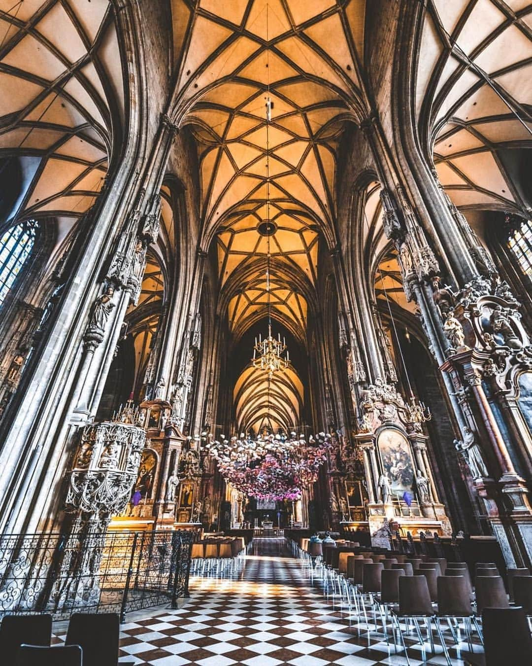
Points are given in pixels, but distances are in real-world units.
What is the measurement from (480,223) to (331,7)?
10600mm

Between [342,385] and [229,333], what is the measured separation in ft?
37.7

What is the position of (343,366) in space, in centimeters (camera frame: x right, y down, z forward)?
(468, 202, 1945)

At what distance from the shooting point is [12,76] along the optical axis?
32.4ft

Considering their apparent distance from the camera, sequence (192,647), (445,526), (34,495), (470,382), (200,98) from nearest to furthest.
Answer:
1. (192,647)
2. (34,495)
3. (470,382)
4. (445,526)
5. (200,98)

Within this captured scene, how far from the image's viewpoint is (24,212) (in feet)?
42.8

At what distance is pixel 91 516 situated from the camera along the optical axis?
5.60m

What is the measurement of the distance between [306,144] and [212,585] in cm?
1784

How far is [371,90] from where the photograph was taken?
40.2ft

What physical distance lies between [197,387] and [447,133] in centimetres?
1566

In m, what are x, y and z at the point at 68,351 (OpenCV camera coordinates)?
(-3.92, 0.36, 6.39)

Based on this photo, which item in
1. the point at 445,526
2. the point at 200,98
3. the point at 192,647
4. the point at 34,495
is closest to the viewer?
the point at 192,647

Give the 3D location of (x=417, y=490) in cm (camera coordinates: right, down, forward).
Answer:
(516, 535, 1095)

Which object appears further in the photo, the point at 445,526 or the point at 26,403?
the point at 445,526

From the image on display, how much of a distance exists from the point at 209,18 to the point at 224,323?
17030 millimetres

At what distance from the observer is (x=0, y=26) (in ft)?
28.8

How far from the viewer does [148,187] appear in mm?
9516

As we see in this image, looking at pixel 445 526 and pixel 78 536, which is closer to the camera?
pixel 78 536

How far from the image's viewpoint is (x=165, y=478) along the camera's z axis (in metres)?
10.8

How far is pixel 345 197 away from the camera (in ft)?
52.5

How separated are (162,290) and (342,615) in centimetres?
1974

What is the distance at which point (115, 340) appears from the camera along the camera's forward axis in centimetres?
729

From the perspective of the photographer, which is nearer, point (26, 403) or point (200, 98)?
point (26, 403)
